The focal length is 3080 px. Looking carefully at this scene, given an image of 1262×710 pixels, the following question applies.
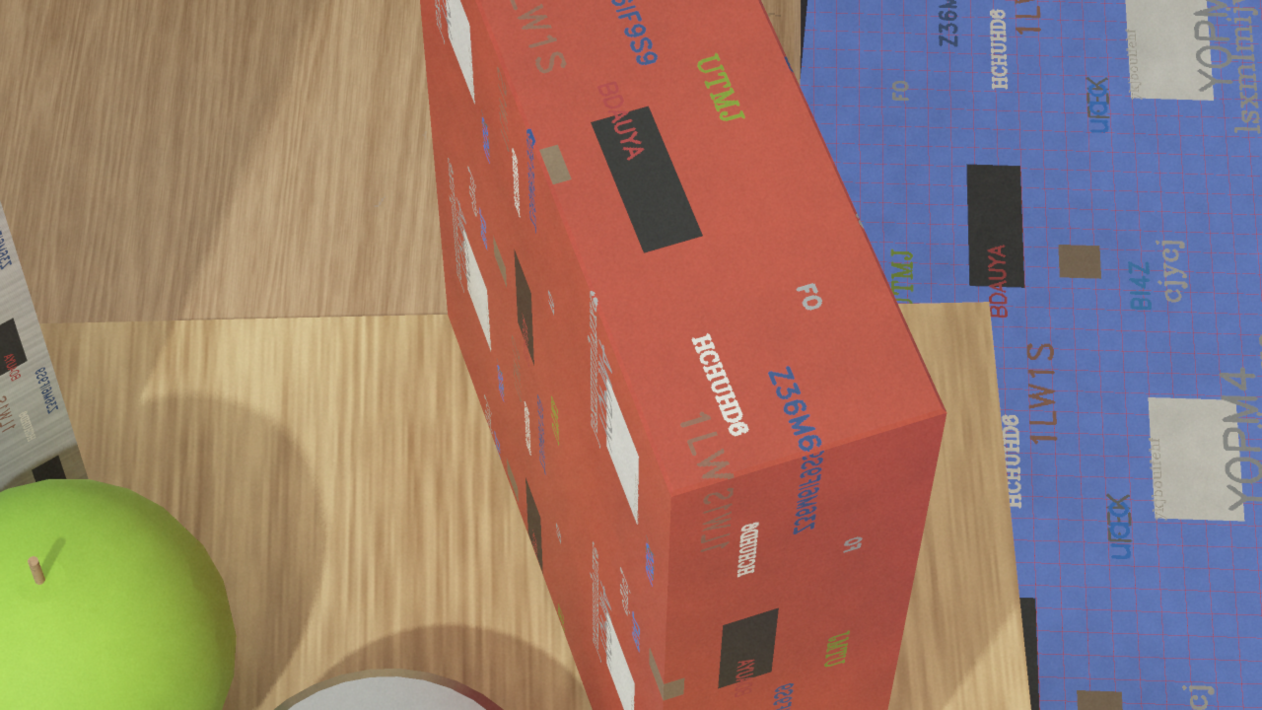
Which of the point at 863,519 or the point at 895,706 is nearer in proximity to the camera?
the point at 863,519

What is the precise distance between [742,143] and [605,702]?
0.632 feet

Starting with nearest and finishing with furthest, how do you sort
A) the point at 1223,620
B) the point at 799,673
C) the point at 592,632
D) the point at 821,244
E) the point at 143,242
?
the point at 821,244, the point at 799,673, the point at 592,632, the point at 143,242, the point at 1223,620

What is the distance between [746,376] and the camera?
603 millimetres

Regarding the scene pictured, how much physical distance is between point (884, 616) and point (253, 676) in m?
0.201

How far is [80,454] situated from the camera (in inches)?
31.75

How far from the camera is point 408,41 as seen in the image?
0.907 metres

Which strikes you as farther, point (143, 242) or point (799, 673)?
point (143, 242)

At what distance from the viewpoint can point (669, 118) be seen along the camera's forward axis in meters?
0.633

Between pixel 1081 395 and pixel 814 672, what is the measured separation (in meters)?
0.939

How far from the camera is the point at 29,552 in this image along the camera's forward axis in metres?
0.736

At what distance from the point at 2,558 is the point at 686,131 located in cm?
21.4

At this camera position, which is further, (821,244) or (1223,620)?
(1223,620)

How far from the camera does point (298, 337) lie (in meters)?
0.855

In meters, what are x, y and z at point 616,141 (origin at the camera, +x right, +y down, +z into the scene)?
(-0.003, -0.044, 0.630)

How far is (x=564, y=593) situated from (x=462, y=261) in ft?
0.292

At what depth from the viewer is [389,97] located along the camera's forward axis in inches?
35.31

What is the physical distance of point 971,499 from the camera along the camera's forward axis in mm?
831

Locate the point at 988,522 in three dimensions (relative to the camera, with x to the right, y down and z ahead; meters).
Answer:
(0.096, 0.045, 0.828)

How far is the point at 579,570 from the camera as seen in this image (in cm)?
74.7

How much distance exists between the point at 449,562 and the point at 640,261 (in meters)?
0.224

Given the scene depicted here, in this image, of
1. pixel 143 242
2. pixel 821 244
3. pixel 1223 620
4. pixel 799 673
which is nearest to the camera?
pixel 821 244

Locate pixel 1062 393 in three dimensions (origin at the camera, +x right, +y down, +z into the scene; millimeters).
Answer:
(225, 20, 1608)
